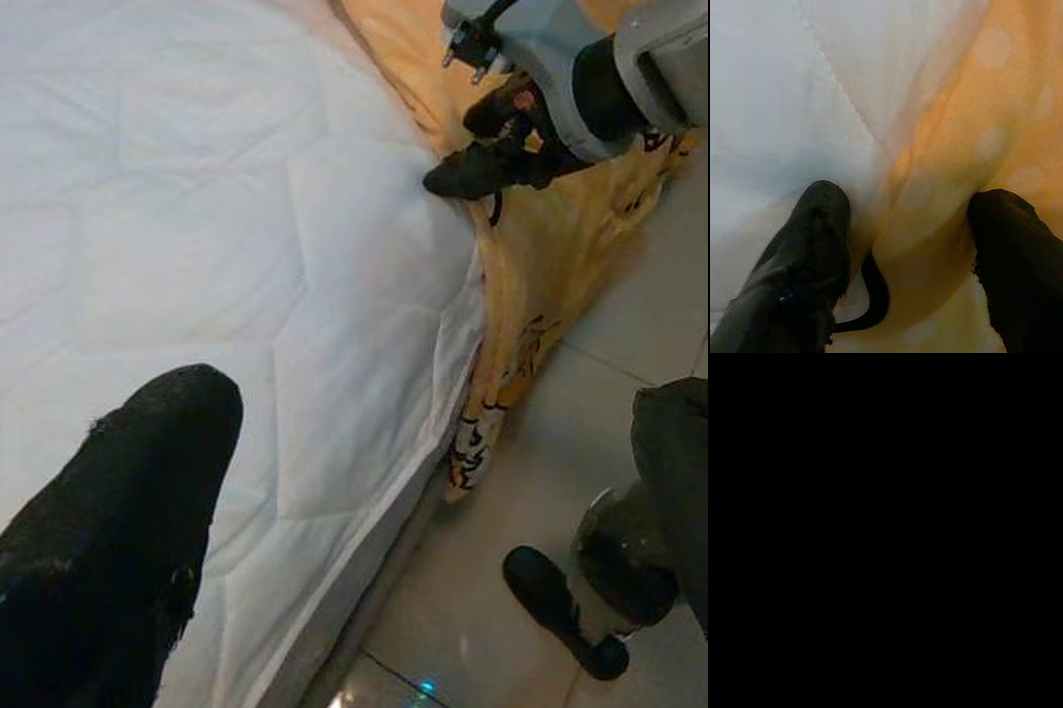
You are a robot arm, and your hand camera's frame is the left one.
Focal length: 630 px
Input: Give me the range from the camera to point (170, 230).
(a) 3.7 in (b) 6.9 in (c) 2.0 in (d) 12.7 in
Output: (d) 12.7 in
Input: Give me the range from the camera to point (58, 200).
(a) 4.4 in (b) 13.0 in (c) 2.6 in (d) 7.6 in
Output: (b) 13.0 in
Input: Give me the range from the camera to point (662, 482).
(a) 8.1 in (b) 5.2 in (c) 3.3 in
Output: (c) 3.3 in
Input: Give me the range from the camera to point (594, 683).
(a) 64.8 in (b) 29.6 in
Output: (b) 29.6 in
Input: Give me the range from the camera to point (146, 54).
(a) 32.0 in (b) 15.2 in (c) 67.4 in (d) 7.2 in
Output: (b) 15.2 in
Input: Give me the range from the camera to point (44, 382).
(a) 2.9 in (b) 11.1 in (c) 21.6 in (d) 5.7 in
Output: (b) 11.1 in
